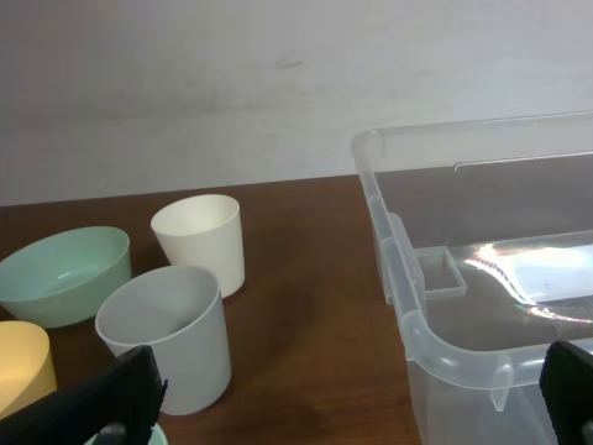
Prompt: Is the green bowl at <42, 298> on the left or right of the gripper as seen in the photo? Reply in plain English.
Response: The lateral correction needed for the green bowl at <42, 298> is to the left.

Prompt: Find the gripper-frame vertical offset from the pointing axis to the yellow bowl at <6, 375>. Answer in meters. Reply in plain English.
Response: The up/down move of the end effector in its own frame that lines it up with the yellow bowl at <6, 375> is 0.167 meters down.

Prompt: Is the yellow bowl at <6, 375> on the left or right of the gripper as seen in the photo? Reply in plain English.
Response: The lateral correction needed for the yellow bowl at <6, 375> is to the left.

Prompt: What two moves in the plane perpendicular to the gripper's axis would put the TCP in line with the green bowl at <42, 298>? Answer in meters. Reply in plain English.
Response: The alignment correction needed for the green bowl at <42, 298> in the end effector's frame is 0.259 meters left and 0.127 meters down.

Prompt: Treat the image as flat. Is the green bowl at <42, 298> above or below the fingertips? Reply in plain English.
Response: In the image, the green bowl at <42, 298> is above the fingertips.

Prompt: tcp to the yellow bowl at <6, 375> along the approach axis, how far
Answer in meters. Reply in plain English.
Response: To be level with the yellow bowl at <6, 375>, the gripper must still advance 0.152 meters.

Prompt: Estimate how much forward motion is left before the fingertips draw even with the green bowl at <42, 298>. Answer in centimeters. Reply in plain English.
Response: To be level with the green bowl at <42, 298>, the gripper must still advance 19.5 centimeters.

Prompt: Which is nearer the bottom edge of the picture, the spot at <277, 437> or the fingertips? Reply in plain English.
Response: The spot at <277, 437> is nearer the bottom of the picture than the fingertips.

